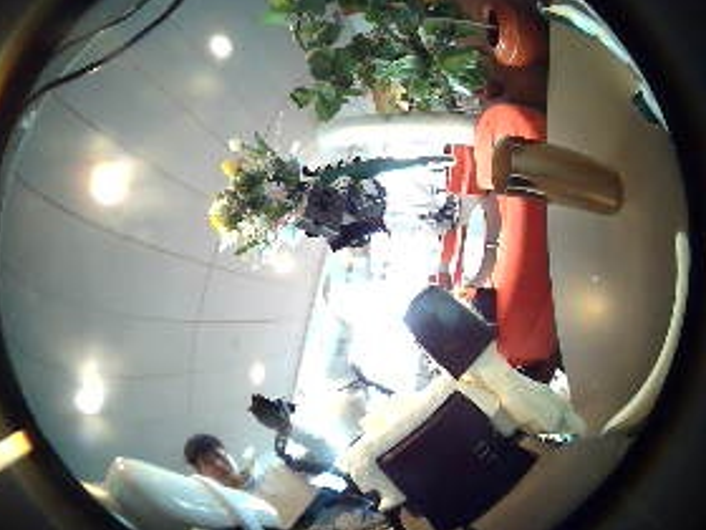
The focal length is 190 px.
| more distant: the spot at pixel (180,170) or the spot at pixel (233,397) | spot at pixel (233,397) |
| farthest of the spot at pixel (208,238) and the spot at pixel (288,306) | spot at pixel (288,306) |
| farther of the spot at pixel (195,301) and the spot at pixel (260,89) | spot at pixel (260,89) |
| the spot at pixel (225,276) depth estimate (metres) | 1.94 |
